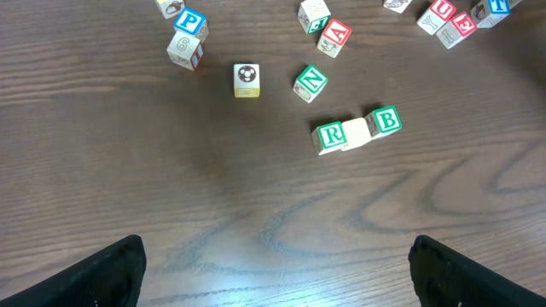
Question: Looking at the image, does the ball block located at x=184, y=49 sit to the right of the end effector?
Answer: No

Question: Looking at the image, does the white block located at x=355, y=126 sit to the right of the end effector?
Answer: Yes

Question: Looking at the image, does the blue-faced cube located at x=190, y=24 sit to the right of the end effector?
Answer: No

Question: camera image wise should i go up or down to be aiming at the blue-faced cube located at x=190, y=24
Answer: up

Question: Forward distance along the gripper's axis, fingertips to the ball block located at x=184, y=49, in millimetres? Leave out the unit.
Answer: 273

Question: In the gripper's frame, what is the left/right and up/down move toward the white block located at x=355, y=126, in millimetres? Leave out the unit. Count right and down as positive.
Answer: 94, 42

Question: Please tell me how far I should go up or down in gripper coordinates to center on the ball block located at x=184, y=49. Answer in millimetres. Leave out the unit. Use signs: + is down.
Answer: -39

